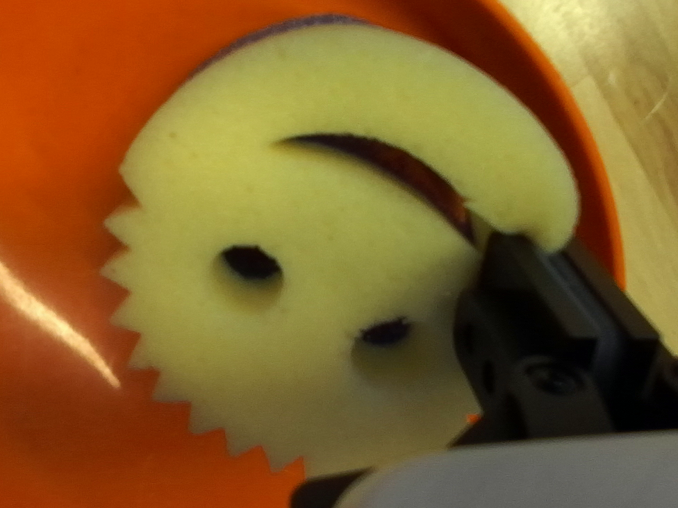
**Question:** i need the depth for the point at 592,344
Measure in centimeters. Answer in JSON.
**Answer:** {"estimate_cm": 12}

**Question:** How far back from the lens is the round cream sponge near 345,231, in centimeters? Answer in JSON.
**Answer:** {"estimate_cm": 15}

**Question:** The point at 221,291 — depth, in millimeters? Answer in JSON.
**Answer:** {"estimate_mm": 161}

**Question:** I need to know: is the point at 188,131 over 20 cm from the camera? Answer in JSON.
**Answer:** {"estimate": false}

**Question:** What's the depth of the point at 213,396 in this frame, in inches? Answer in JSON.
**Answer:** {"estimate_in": 7}

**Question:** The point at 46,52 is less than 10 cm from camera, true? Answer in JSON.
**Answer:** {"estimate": false}

